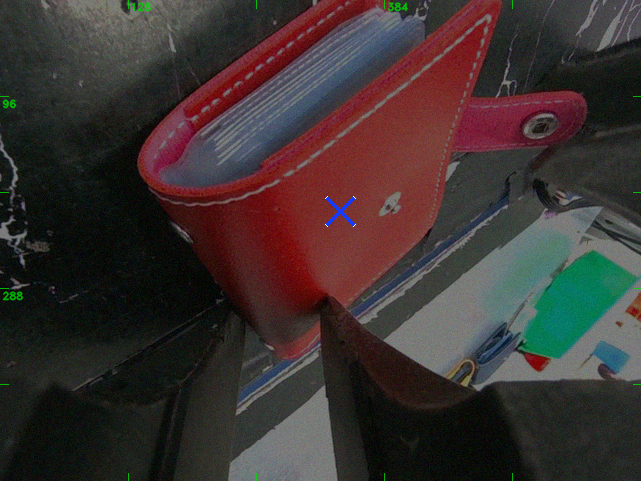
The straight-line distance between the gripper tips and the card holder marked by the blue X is 57 millimeters.
